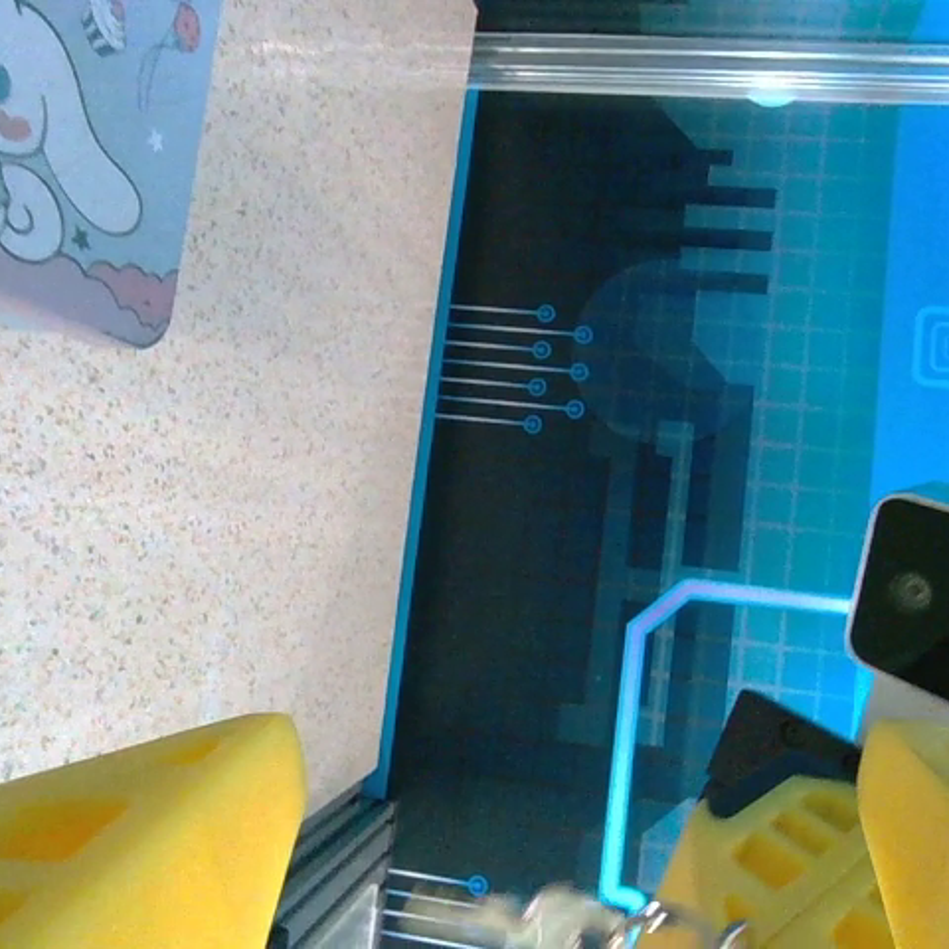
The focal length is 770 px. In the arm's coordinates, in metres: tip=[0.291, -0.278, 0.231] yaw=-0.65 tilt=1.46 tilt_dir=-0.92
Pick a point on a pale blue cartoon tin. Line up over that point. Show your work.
Pale blue cartoon tin: pixel (56, 159)
Going straight down, the gripper lands: left of the image
Gap right in the image ≈ 0.122 m
Gap up in the image ≈ 0.023 m
Image right, in the arm's axes = (cos(yaw), sin(yaw)) = (cos(-0.65), sin(-0.65)) = (0.796, -0.605)
Image up, in the arm's axes = (-sin(yaw), cos(yaw)) = (0.605, 0.796)
Move = gap right · image right + gap up · image up = 0.122 · (0.796, -0.605) + 0.023 · (0.605, 0.796) = (0.111, -0.056) m
Goal = tip + move = (0.291, -0.278) + (0.111, -0.056) = (0.402, -0.334) m
Length of the move = √(0.111² + (-0.056)²) = 0.124 m
Lined up already (within 0.02 m)? 0.124 ≥ 0.02, so no
